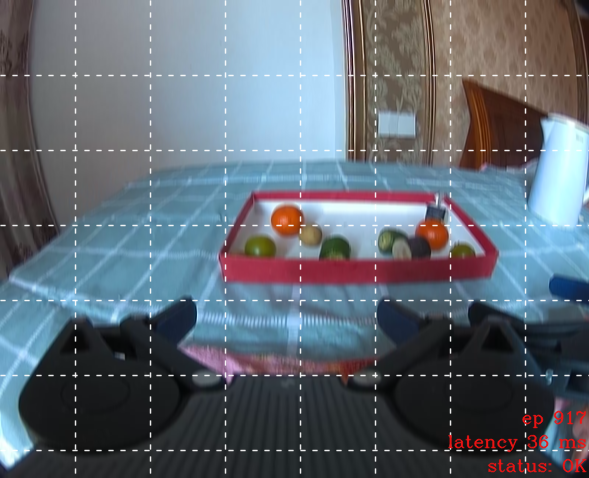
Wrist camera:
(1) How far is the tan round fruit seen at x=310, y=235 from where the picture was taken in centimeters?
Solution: approximately 32.5 centimeters
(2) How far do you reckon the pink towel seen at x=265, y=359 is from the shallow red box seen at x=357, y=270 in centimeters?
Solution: approximately 12.5 centimeters
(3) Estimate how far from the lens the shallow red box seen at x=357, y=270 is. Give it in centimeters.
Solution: approximately 26.0 centimeters
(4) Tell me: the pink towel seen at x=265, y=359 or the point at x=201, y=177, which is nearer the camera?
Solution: the pink towel seen at x=265, y=359
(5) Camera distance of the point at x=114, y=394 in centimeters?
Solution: approximately 4.6 centimeters
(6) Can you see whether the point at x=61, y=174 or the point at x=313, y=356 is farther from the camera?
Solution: the point at x=61, y=174
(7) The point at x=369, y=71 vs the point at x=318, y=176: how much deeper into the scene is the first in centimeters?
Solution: approximately 22.3 centimeters
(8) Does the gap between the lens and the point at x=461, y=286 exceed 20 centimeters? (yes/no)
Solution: yes
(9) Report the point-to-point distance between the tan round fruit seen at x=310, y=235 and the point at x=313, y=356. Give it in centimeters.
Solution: approximately 15.9 centimeters
